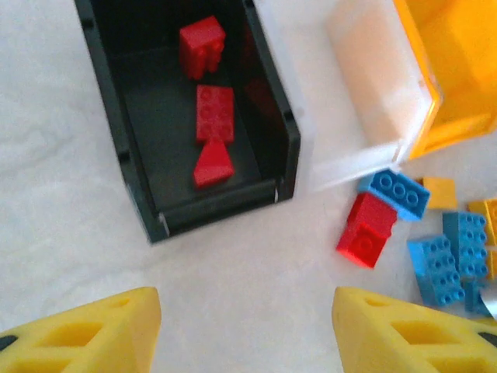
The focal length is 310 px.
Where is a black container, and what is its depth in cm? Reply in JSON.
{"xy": [132, 35], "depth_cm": 24.5}
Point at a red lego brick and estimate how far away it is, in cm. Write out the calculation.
Position in the image: (214, 100)
Edge pixels: (196, 114), (233, 114)
Size in pixels = 233 - 196 = 37 px
True size ≈ 3.1 cm
Distance = focal length × true size / size in pixels = 310 × 3.1 / 37 = 26.0 cm
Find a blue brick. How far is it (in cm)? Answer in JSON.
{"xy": [396, 189], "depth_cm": 29.7}
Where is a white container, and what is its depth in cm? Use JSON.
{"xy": [351, 75], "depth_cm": 31.5}
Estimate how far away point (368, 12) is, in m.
0.281
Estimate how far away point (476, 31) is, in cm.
31.2
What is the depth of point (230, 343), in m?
0.255
